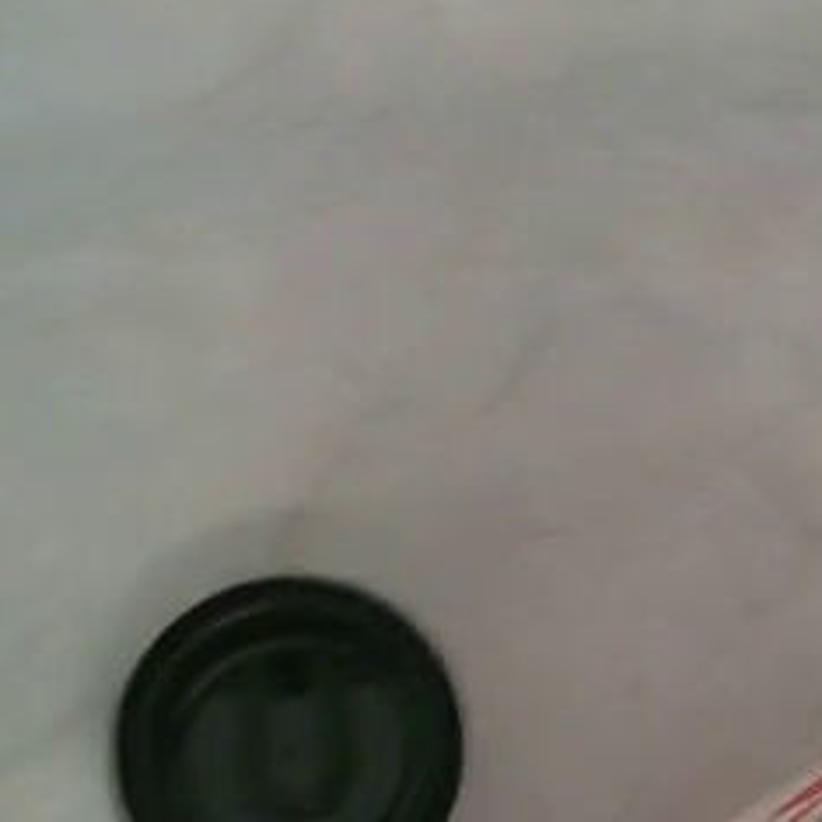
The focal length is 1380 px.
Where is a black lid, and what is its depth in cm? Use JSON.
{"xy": [285, 736], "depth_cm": 37.1}
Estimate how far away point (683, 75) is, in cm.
49.7
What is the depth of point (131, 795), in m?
0.346
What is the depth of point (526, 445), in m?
0.437
